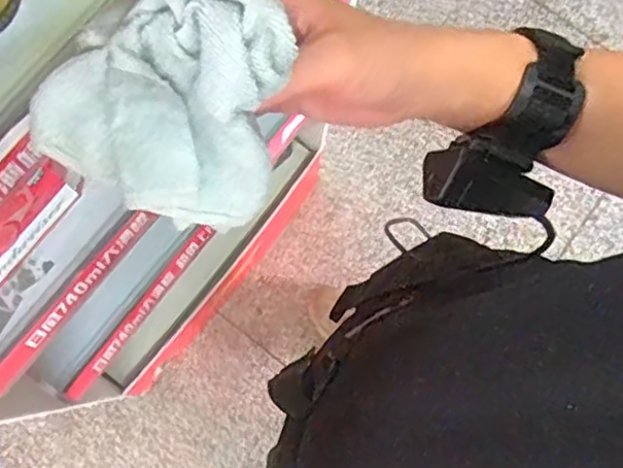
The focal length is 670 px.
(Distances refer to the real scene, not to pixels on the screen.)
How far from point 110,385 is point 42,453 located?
281mm

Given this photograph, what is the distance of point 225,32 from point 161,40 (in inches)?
1.15

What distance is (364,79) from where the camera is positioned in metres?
0.30

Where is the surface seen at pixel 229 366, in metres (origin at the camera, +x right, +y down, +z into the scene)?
(-0.176, 0.282, 1.406)

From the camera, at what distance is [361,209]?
1.48 meters

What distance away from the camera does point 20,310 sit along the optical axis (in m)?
0.65

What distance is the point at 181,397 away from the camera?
4.544ft

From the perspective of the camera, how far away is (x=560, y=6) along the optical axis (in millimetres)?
1633

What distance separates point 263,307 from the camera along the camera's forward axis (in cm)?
143.9

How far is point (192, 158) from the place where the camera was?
0.32m

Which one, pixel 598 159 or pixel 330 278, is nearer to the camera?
pixel 598 159

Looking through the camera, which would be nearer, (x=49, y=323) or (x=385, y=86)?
(x=385, y=86)

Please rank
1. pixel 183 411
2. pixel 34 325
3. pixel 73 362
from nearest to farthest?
pixel 34 325 < pixel 73 362 < pixel 183 411

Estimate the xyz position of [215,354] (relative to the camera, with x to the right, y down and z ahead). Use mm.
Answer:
(-204, 256, 1405)

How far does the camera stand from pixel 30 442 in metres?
1.35

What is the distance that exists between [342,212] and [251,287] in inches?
10.15

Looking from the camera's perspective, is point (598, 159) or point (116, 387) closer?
point (598, 159)

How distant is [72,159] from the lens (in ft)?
1.12

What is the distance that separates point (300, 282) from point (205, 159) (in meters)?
1.13

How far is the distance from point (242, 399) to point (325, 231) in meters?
0.41

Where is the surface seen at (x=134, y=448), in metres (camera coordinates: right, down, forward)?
(-0.371, 0.449, 1.365)

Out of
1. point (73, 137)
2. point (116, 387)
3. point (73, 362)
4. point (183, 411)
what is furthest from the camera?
point (183, 411)

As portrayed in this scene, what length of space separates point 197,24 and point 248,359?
3.937 feet
